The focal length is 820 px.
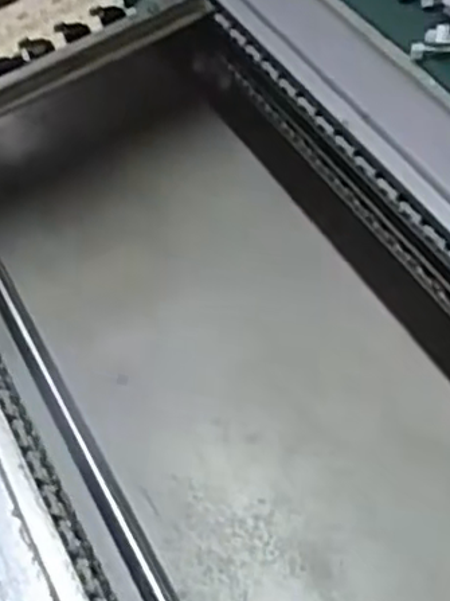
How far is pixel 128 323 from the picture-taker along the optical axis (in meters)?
0.516

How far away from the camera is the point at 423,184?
1.268ft

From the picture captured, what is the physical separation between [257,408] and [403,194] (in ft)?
0.472

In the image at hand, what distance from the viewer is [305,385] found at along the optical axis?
0.463 metres

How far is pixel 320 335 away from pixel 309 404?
45 millimetres

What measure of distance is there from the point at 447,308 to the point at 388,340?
7.1 cm

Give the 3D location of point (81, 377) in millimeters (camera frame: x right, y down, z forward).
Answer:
(-86, 47, 489)

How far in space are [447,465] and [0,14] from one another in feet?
1.258

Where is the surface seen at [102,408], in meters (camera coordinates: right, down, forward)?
(-0.071, 0.063, 0.475)

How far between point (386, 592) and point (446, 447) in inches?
3.33

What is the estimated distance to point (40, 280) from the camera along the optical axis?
55.2 centimetres

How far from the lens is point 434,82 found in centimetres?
43.7

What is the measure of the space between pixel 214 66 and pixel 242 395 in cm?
27.2

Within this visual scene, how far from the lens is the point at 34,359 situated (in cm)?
45.4

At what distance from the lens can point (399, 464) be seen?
0.424m

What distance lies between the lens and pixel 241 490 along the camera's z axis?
16.87 inches

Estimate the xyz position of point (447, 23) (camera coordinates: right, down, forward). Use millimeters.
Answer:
(117, -142, 450)

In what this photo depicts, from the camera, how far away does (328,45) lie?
466mm
